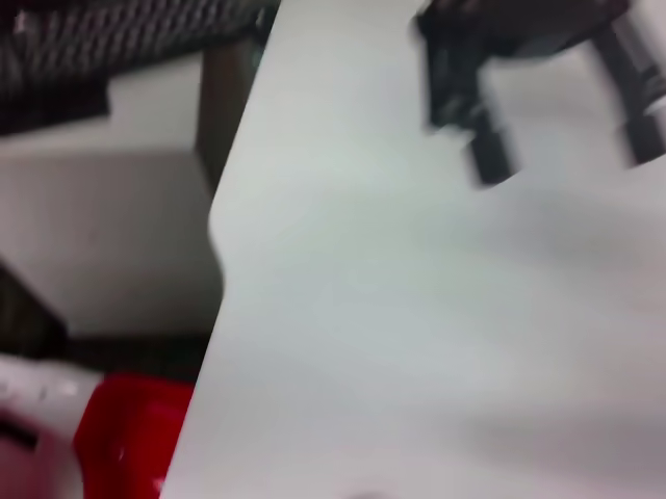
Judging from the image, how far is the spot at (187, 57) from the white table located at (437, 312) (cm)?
Approximately 53.7 cm.
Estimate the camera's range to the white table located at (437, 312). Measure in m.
The depth is 0.342 m.
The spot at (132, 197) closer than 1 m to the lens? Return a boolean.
true
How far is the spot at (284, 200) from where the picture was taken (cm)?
It's about 38.7 cm away.
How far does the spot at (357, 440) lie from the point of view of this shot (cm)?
Its depth is about 30.8 cm.
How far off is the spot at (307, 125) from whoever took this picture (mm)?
Looks like 419 mm.
